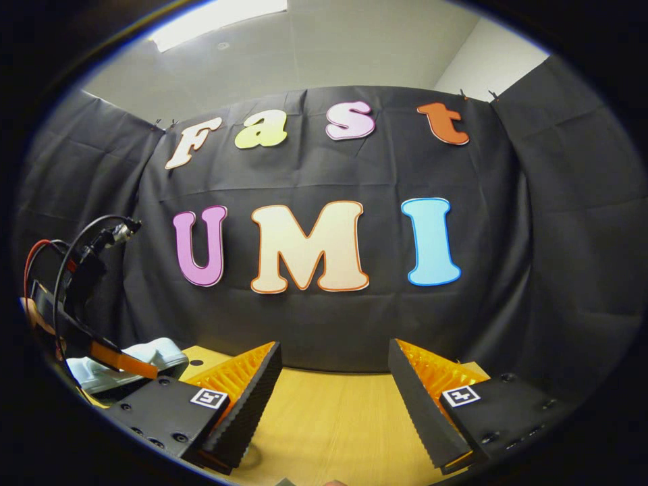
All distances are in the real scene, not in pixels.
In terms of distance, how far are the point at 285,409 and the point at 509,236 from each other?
0.940 meters

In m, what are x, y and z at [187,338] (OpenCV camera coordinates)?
(-0.597, 0.456, 0.707)

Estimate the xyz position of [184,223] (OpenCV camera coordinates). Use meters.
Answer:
(-0.542, -0.088, 0.711)

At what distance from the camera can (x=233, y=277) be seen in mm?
676

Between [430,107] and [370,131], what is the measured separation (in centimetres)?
33.4

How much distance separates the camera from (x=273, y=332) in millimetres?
651

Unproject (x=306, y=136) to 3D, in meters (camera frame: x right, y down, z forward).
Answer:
(-0.075, -0.468, 0.745)

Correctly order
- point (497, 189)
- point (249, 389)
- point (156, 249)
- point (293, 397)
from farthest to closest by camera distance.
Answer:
point (156, 249)
point (497, 189)
point (293, 397)
point (249, 389)

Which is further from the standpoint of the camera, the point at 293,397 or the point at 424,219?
the point at 424,219

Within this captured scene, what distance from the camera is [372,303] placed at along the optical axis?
621mm

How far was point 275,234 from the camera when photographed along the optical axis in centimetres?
67.9

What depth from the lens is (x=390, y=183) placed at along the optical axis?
2.212ft

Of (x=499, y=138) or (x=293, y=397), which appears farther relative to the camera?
(x=499, y=138)

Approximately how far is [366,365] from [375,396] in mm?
144

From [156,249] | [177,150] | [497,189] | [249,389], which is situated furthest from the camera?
[177,150]

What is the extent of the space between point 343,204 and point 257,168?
365 mm

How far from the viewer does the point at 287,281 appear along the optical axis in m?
0.661

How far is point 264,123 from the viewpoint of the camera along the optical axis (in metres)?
0.774

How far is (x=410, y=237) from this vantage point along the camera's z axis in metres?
0.635

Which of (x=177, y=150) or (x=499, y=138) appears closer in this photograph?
(x=499, y=138)

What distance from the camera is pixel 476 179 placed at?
1.970 feet

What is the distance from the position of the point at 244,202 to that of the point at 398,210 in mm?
519

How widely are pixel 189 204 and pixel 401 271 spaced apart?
0.830 m
